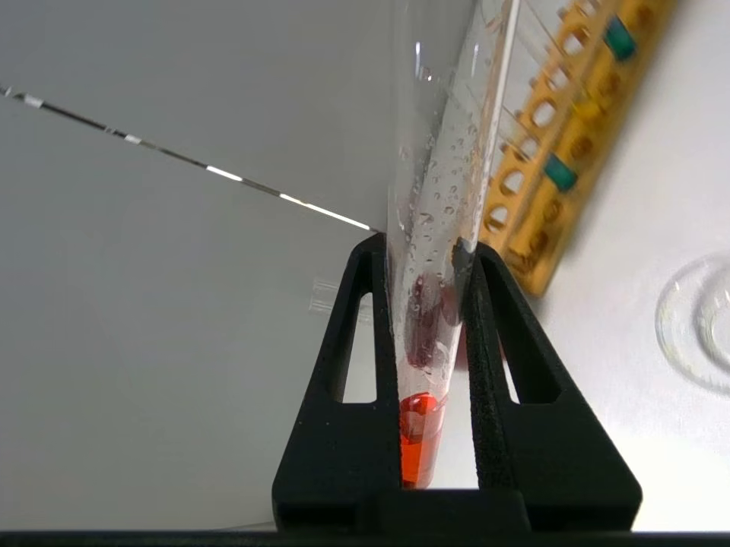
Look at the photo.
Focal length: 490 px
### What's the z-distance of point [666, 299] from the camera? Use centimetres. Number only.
35.8

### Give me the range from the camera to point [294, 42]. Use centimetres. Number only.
45.8

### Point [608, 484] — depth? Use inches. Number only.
2.6

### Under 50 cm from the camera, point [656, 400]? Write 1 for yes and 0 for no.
1

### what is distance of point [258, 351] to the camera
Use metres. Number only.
0.563

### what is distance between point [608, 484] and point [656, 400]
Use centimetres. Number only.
34.2

